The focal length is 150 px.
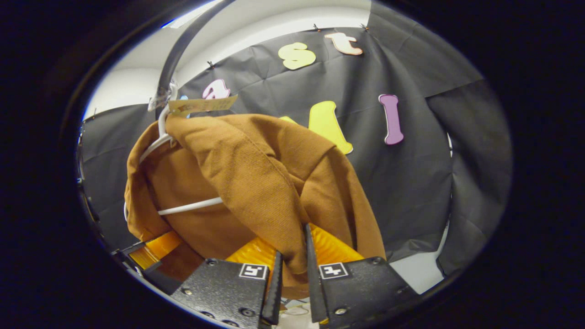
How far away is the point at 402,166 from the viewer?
61.5 cm

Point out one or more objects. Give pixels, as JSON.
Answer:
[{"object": "paper tag", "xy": [203, 104]}, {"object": "white hanger", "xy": [192, 206]}]

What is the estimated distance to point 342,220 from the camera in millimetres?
145

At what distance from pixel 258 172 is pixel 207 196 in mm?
88

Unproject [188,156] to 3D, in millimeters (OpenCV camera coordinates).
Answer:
(-126, -16, 141)

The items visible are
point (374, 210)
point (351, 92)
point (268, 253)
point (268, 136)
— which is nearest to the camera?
point (268, 253)

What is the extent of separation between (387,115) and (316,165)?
0.690 meters

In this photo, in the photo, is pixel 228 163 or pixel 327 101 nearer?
pixel 228 163

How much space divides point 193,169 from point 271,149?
0.330 ft

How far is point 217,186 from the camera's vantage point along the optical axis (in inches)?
4.03

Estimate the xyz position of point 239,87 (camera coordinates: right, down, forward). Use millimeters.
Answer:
(-311, -525, 675)

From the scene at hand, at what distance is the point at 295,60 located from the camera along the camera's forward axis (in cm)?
61.0

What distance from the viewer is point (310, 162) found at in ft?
0.455

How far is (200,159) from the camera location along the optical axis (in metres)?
0.106

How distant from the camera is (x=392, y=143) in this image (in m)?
0.599

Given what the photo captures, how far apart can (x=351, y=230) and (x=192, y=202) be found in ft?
0.642

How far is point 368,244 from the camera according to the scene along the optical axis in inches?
5.69

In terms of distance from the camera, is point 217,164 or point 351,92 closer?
point 217,164
